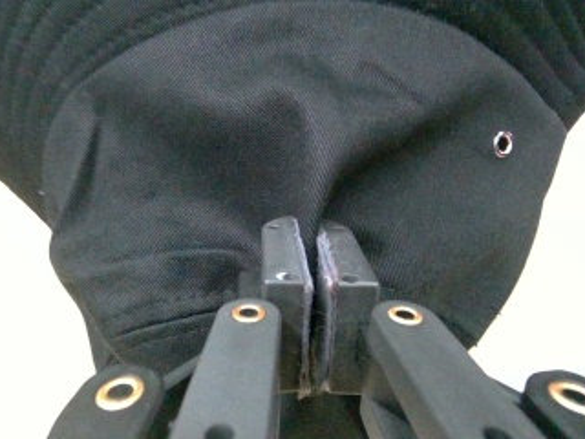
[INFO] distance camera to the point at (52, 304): 21 centimeters
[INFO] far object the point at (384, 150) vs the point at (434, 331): The point at (384, 150)
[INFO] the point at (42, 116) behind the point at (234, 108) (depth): 4 centimeters
